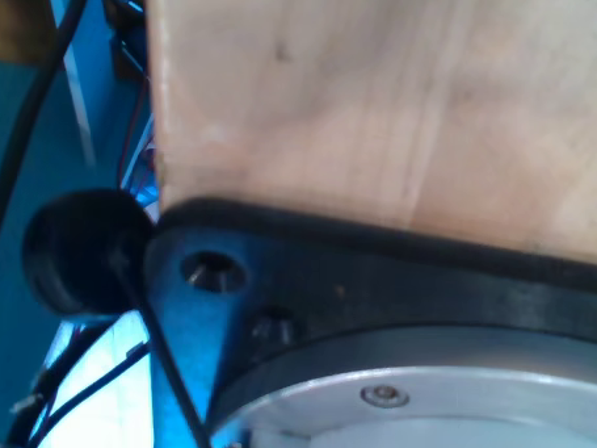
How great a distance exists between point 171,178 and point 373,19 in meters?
0.04

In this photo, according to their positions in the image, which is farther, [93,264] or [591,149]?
[93,264]

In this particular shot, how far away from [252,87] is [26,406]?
0.380ft

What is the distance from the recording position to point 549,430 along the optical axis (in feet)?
0.46

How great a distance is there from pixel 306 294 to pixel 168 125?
3.6cm

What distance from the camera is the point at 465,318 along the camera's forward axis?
13.4cm

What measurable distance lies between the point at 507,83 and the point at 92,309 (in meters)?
0.08

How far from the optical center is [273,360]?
0.15 metres

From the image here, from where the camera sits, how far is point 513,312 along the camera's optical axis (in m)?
0.13

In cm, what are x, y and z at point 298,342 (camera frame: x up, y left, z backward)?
(-2.1, 0.0, -14.5)

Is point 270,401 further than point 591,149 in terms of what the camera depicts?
Yes

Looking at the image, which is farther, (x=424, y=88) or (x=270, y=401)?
(x=270, y=401)

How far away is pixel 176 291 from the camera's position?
0.445 ft

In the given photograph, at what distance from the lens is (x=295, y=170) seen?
11.9cm

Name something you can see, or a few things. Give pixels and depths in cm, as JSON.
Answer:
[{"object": "wooden board", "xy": [416, 54], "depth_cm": 10.1}]

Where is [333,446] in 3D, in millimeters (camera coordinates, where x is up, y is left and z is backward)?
(-40, -6, -148)

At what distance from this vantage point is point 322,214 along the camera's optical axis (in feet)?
0.41

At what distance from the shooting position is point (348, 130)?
0.11 metres
